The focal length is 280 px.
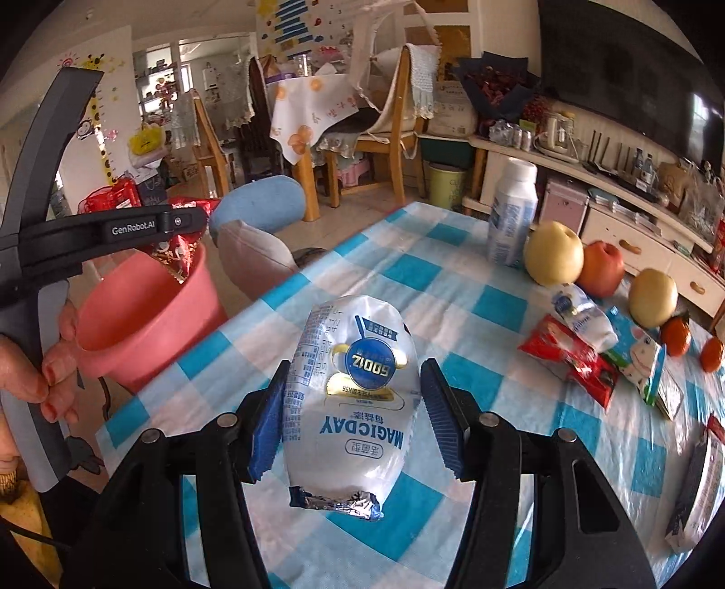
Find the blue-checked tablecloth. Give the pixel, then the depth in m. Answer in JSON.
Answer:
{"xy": [492, 387], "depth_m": 0.202}

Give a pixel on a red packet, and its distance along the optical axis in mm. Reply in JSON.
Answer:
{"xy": [567, 358], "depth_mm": 184}

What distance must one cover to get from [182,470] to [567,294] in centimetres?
32.5

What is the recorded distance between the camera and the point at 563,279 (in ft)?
0.85

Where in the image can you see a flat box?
(698, 490)

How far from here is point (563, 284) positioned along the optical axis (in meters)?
0.24

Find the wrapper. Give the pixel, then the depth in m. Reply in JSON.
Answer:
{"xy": [181, 254], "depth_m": 0.165}

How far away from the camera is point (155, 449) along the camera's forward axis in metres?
0.05

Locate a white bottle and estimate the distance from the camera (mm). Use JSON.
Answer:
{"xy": [512, 213], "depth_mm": 279}

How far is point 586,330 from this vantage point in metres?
0.20

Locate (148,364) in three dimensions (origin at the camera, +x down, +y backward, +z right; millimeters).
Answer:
(68, -214, -209)

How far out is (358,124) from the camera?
1.26m

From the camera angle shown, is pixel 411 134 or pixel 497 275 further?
pixel 411 134

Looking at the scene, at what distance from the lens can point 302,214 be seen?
71.2 centimetres

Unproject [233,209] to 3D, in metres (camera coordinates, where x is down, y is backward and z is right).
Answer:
(-0.192, -0.556, -0.279)

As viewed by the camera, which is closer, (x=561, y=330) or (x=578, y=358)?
(x=578, y=358)

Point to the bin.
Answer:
(150, 317)

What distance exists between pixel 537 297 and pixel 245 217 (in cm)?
58.1

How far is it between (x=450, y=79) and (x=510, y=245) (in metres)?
1.50

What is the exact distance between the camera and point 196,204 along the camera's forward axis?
174 millimetres

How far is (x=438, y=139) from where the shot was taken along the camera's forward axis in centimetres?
125.9

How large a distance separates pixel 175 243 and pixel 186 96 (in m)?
1.72

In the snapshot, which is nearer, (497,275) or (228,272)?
(497,275)
